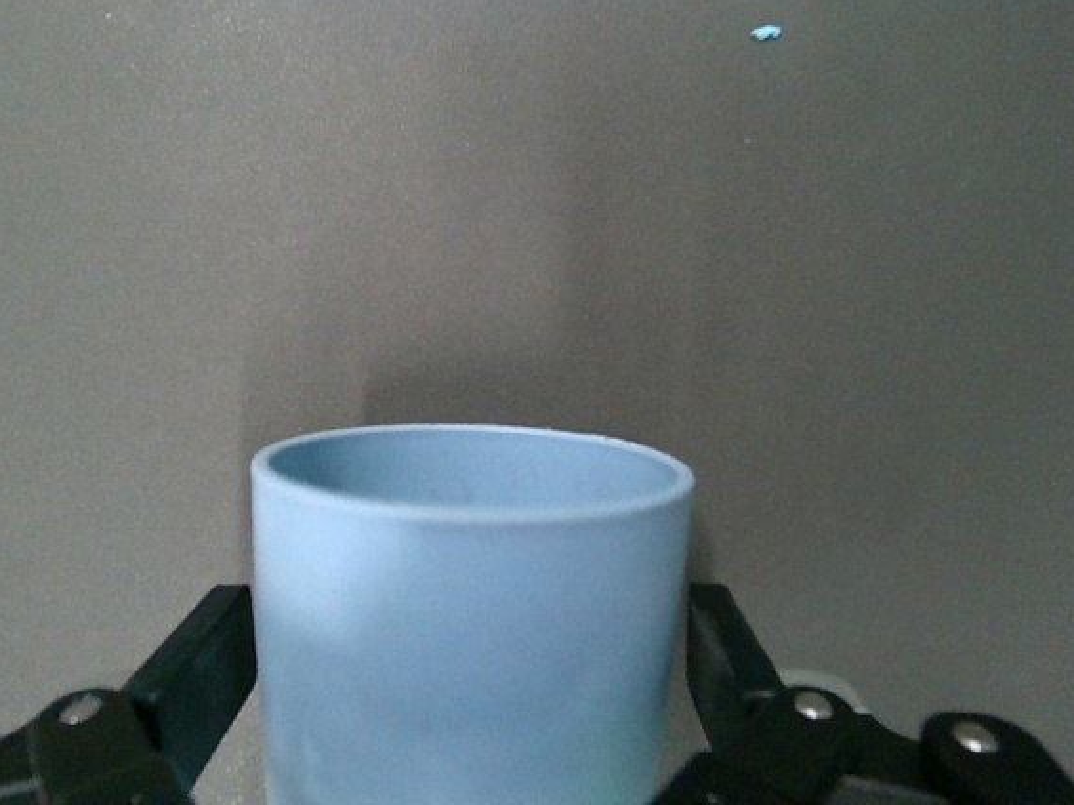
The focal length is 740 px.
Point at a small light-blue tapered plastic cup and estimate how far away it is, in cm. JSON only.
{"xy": [468, 586], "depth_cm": 11.0}
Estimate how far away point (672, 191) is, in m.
0.183
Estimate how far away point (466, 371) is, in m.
0.179
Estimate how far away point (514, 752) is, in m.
0.114
